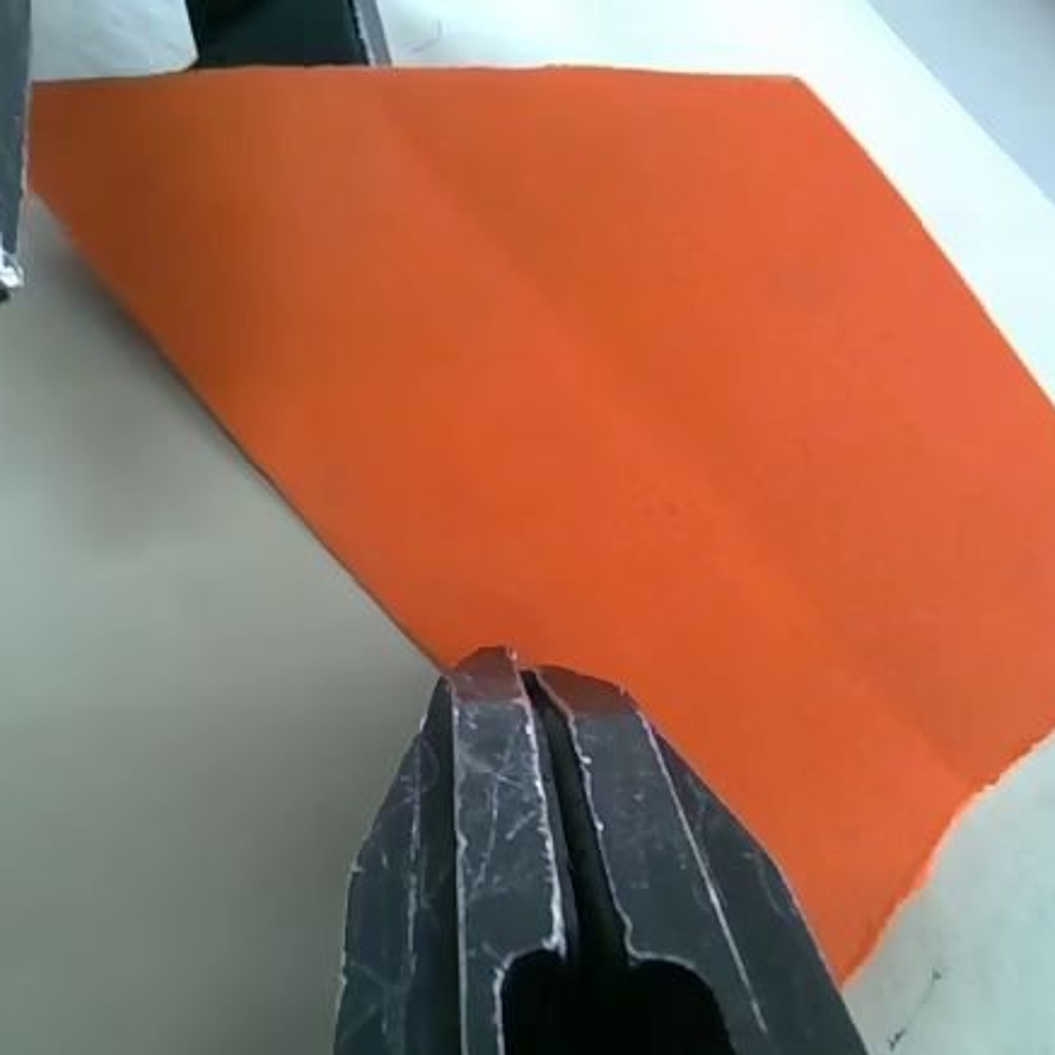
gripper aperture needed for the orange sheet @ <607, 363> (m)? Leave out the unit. 0.089
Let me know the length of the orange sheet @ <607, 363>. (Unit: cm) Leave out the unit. 12.5
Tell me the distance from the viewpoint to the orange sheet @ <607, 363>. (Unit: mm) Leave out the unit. 128
